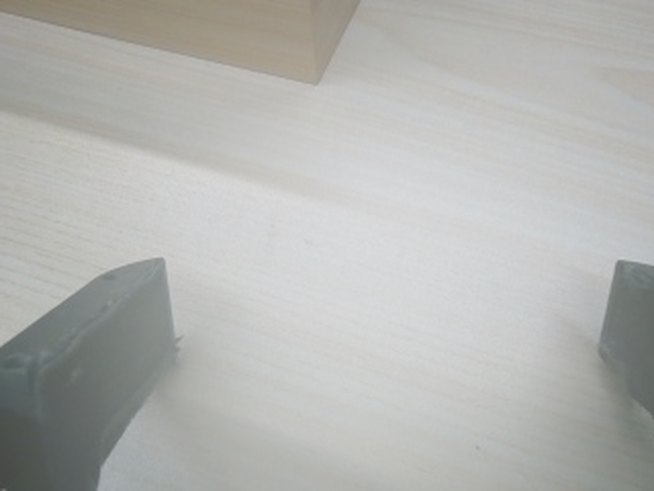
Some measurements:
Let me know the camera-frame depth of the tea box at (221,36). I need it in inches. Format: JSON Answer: {"estimate_in": 6.5}
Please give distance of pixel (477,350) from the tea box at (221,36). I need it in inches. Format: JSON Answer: {"estimate_in": 5.5}
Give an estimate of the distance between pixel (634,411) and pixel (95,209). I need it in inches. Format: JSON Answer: {"estimate_in": 6.5}
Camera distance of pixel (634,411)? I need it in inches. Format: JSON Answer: {"estimate_in": 4.3}
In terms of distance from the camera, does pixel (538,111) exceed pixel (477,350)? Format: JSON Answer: {"estimate": true}
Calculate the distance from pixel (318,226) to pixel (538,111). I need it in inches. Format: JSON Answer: {"estimate_in": 3.7}
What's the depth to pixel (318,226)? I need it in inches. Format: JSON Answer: {"estimate_in": 5.5}
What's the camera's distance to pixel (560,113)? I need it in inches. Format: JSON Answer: {"estimate_in": 6.2}
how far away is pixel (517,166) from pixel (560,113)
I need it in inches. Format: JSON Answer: {"estimate_in": 1.3}
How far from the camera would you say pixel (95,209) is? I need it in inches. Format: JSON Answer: {"estimate_in": 5.7}
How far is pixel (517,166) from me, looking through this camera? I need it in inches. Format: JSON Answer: {"estimate_in": 5.8}
